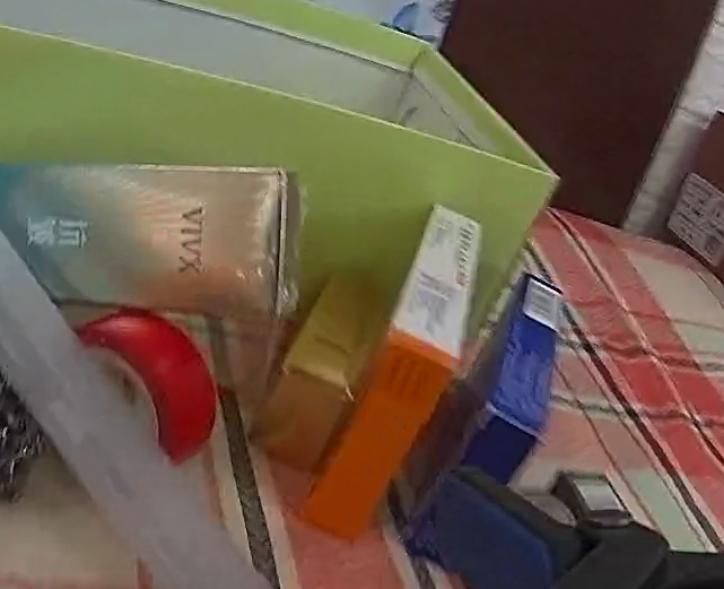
depth at the blue box located at (499, 398):
226 millimetres
the orange box located at (393, 398) depth (from camera):
216 millimetres
which nearer the open green box located at (160, 104) vs the red tape roll located at (166, 371):
the red tape roll
the brown headboard located at (579, 36)–the orange box located at (393, 398) distance:
414 millimetres
the translucent case located at (93, 398) z-depth:
193 millimetres
camera-to-brown headboard located at (579, 36) distance:
547 millimetres
the spot at pixel (585, 322) depth:
444 millimetres
